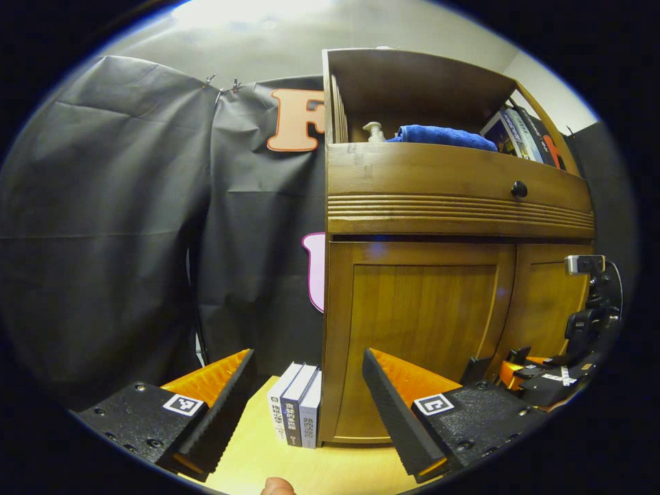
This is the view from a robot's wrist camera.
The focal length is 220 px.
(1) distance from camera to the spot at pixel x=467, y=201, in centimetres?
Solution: 24.6 cm
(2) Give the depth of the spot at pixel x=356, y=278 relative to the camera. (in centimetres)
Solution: 27.0 cm
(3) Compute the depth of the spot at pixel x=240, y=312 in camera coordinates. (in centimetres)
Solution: 56.9 cm
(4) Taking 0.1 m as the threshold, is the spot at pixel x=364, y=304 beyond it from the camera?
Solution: yep
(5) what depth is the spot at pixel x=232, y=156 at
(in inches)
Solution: 24.2 in
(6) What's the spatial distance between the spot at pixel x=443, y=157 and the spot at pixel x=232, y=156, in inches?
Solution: 24.7 in
